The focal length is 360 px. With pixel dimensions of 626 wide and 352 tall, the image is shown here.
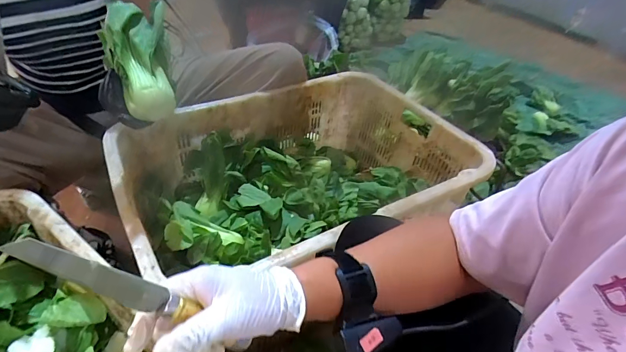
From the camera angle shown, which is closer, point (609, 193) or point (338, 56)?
point (609, 193)

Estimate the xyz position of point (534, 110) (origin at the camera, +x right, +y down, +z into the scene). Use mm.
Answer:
(970, -289, 1625)

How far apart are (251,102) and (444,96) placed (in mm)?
723

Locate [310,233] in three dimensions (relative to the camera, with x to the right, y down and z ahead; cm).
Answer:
(-0.7, 11.1, 69.4)

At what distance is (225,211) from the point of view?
764mm

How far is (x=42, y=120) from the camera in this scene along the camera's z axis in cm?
65.3

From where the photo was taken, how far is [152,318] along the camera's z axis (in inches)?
10.54

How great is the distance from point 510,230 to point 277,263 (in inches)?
11.22

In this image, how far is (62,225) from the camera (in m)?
0.492

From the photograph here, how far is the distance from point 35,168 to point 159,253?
0.291 metres

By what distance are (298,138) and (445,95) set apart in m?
0.549

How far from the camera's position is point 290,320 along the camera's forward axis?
0.297 metres

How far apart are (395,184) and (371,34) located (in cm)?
154.4

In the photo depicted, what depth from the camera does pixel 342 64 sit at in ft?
4.033

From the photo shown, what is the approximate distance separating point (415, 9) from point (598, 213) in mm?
2548

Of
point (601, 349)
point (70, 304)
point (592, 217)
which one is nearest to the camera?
point (601, 349)

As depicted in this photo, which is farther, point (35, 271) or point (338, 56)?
point (338, 56)

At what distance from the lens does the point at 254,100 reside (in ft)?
2.650

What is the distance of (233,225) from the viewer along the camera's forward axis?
2.468ft

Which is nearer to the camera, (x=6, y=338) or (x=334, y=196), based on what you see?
(x=6, y=338)

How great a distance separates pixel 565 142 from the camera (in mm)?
1442

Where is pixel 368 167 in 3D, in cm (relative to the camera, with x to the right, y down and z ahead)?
(16.2, -2.7, 105.9)

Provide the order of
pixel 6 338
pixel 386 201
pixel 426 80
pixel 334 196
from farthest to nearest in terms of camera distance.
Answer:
pixel 426 80
pixel 334 196
pixel 386 201
pixel 6 338
